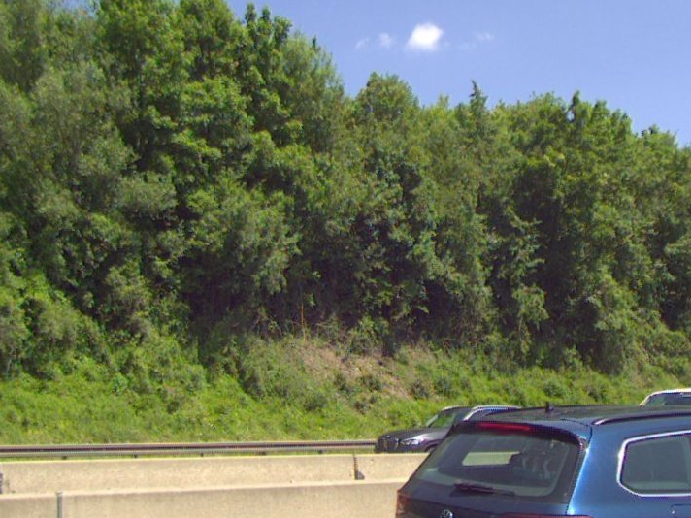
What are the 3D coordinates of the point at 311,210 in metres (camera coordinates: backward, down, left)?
(-40.55, -1.93, 1.47)

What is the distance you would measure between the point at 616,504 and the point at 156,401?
29.3 metres

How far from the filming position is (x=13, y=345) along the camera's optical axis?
1328 inches

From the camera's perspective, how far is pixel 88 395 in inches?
1239

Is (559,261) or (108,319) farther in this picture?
(559,261)

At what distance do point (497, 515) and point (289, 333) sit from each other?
3510 cm

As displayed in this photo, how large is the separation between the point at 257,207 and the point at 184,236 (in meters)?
3.76

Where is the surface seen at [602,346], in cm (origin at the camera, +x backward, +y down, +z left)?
(-4985, 443, -1332)

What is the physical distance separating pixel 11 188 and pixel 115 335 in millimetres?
6422

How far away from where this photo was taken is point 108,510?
605cm

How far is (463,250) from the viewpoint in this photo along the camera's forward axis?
149 feet

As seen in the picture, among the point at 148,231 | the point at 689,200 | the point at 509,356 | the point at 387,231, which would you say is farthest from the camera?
the point at 689,200

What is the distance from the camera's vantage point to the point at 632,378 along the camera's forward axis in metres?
48.6

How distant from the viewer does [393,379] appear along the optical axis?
1604 inches

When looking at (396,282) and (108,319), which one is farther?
(396,282)

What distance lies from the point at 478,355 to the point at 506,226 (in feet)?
20.5

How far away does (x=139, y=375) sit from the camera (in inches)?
1339

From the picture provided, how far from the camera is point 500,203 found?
163ft

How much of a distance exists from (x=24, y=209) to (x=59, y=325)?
4594mm

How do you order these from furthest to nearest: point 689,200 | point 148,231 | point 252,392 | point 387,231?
point 689,200, point 387,231, point 148,231, point 252,392

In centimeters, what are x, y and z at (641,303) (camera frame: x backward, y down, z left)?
(-5364, 242, -1640)

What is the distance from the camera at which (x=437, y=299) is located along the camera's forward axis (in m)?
45.5

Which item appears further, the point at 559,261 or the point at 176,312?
the point at 559,261
